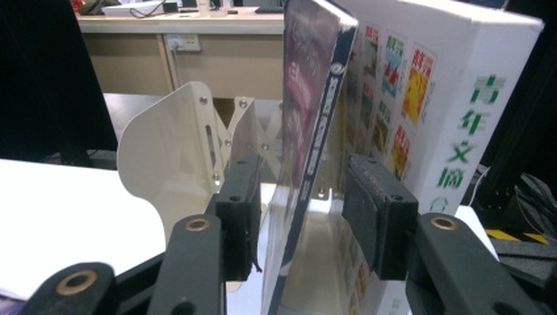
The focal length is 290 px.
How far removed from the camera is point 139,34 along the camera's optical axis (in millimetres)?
1480

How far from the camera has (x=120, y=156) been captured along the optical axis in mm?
230

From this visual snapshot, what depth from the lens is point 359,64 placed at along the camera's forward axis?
20.2 centimetres

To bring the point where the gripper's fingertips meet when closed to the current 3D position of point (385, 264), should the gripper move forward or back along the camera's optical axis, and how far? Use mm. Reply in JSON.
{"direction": "back", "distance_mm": 37}

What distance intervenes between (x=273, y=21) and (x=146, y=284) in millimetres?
1470

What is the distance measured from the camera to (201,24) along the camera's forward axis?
1.402 meters

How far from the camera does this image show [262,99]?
5.226 feet

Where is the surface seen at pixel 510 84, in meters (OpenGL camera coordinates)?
(0.071, 0.022, -0.086)

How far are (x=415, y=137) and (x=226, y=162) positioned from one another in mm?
286

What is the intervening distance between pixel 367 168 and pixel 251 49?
1465 millimetres

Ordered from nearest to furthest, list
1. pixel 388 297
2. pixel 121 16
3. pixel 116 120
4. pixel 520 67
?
1. pixel 520 67
2. pixel 388 297
3. pixel 121 16
4. pixel 116 120

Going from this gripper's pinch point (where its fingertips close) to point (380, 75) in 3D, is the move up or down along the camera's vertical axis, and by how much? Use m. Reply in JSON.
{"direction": "up", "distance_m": 0.055}

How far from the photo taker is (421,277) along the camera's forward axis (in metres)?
0.068

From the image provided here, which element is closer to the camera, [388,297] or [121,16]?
[388,297]

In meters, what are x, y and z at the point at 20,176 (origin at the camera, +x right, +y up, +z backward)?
(-0.428, -0.030, -0.470)

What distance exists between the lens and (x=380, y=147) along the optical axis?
6.66 inches

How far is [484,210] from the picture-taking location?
128.0 centimetres

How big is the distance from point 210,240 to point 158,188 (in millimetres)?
246

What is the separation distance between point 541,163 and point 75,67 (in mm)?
2014

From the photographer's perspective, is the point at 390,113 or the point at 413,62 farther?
the point at 390,113

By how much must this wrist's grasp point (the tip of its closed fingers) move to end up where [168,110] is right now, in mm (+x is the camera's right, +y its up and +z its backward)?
(-120, 55, -177)

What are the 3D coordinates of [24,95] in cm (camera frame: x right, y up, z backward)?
(-114.9, 28.6, -128.3)

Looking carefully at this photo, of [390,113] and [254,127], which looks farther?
[254,127]

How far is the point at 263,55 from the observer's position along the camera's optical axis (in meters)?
1.449

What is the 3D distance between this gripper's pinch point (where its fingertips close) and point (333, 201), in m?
0.263

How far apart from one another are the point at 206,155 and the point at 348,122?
0.670ft

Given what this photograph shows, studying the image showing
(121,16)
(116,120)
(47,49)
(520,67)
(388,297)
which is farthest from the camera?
(116,120)
